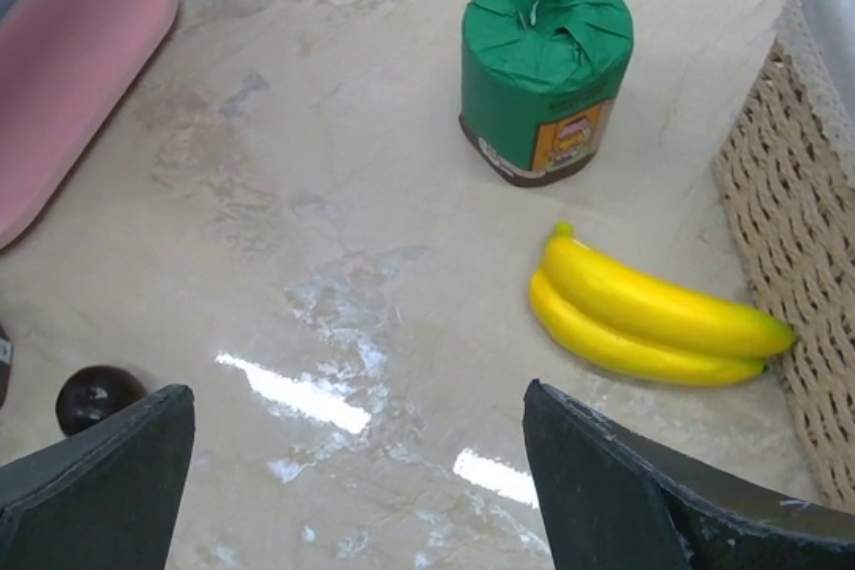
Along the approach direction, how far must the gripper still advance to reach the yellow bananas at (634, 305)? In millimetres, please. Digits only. 170
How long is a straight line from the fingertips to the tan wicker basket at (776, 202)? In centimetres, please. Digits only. 36.3
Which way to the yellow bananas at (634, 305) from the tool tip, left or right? right
